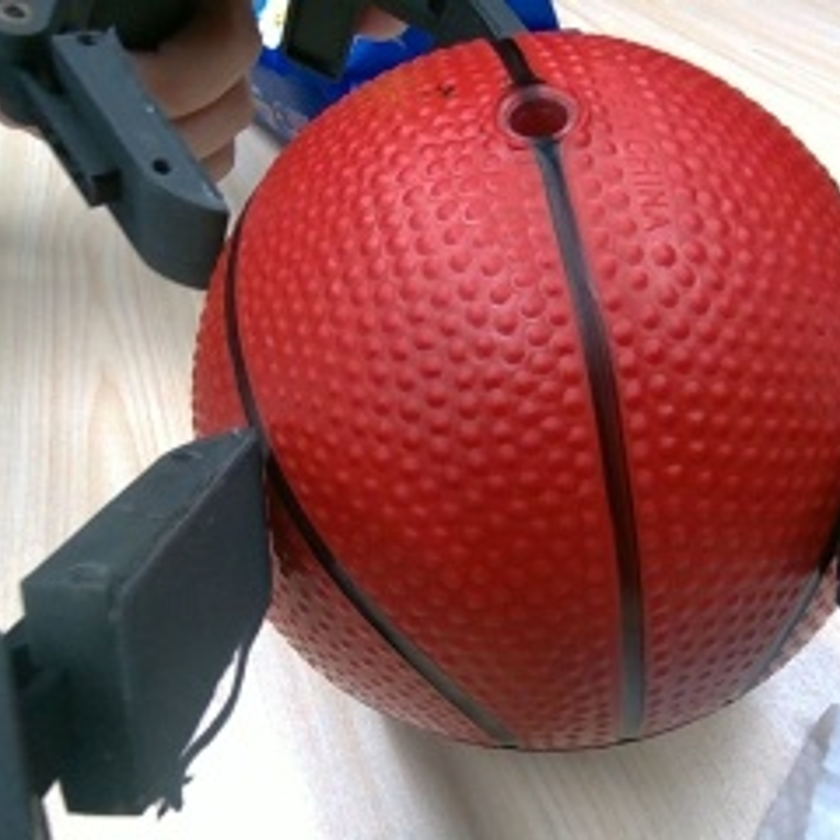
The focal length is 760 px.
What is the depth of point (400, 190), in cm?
8.5
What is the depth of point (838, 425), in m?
0.09
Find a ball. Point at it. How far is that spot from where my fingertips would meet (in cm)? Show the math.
Where the fingertips would meet: pixel (545, 464), depth ≈ 11.2 cm
Ball: pixel (551, 351), depth ≈ 7.9 cm
Forward = object depth - fingertip depth = 7.9 - 11.2 = -3.3 cm
Right of the fingertips ≈ -0.2 cm
Down from the fingertips ≈ -1.4 cm
Distance = sqrt(forward^2 + right^2 + down^2) = sqrt((-3.3)^2 + (-0.2)^2 + (-1.4)^2) = 3.6 cm
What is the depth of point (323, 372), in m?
0.09
